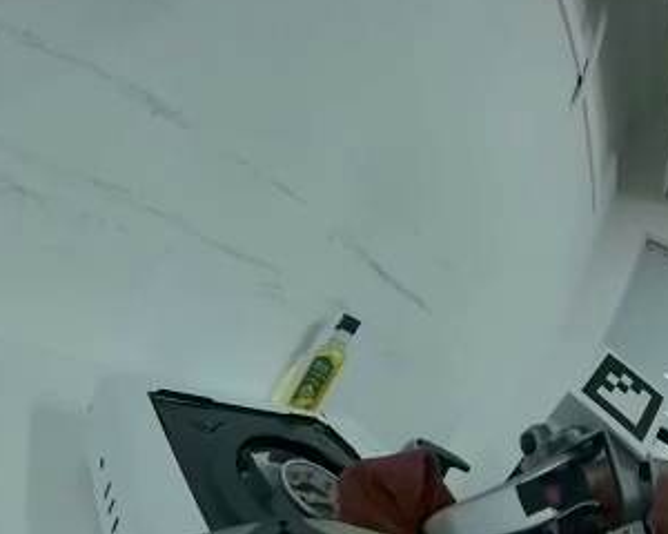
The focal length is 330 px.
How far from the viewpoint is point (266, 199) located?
1.531 ft

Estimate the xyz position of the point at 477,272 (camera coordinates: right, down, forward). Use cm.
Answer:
(41.0, 0.5, 96.6)

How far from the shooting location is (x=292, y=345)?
22.47 inches

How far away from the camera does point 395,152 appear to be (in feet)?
1.997

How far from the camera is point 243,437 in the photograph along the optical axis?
23.1cm

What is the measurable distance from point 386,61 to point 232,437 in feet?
1.921

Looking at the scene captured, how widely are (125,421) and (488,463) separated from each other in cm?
229.5

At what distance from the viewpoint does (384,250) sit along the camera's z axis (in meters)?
0.662

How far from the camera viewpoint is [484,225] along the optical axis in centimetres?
90.8

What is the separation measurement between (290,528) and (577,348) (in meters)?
2.530

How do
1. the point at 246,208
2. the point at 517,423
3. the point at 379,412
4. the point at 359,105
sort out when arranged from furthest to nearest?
the point at 517,423 > the point at 379,412 > the point at 359,105 > the point at 246,208

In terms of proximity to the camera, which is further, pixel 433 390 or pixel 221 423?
pixel 433 390

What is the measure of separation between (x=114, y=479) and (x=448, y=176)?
2.518ft

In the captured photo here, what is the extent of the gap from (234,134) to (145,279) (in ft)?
0.692

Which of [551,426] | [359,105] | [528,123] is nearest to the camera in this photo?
[551,426]

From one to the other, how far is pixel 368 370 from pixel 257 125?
0.554 m

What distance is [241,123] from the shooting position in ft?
1.362

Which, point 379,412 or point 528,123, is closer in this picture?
point 379,412

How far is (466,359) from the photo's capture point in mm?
1127

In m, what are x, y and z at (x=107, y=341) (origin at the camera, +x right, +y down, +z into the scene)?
(-0.281, 0.082, 0.355)

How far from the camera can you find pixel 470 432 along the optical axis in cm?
153.5

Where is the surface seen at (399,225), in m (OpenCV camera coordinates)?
(0.126, -0.081, 0.672)

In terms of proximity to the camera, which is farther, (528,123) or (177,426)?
(528,123)
